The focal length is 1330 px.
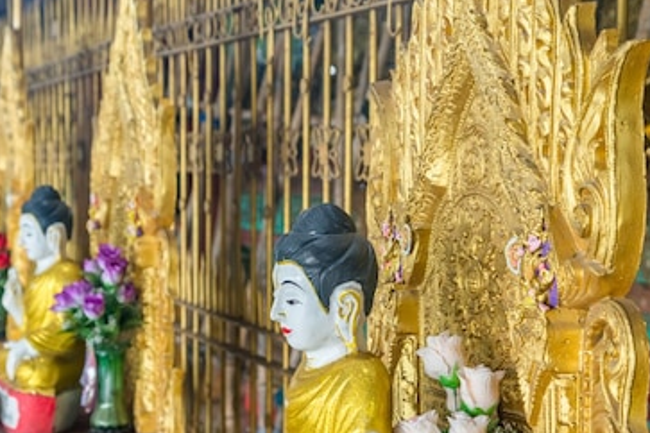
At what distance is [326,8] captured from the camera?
4.15 metres

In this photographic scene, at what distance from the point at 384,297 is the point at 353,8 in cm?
111

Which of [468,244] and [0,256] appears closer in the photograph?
[468,244]

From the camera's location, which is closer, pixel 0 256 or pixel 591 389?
pixel 591 389

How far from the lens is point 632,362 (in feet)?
7.58

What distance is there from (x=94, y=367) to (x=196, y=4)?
1505mm

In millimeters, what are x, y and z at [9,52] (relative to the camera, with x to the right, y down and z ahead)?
(-1645, -856, 6904)

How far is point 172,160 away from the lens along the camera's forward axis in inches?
185

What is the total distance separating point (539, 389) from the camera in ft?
8.32

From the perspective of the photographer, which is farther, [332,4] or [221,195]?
[221,195]

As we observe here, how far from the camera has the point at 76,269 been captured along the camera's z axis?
490cm

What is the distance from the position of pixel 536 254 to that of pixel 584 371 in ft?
0.80

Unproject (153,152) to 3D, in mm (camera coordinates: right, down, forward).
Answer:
(-613, -227, 4726)

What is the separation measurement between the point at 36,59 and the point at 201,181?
3191 millimetres

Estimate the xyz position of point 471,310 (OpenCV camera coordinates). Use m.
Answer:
(0.32, 0.21, 2.92)

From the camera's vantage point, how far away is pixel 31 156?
6749mm

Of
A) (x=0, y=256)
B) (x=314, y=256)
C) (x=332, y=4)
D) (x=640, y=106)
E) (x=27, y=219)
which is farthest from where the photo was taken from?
(x=0, y=256)

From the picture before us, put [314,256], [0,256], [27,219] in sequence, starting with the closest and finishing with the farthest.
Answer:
[314,256] → [27,219] → [0,256]

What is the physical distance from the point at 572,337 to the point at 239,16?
2669 mm

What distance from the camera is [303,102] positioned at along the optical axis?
14.0 ft

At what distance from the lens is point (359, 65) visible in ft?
24.8

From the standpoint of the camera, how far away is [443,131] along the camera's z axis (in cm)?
301

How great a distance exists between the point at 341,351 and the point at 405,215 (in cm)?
39
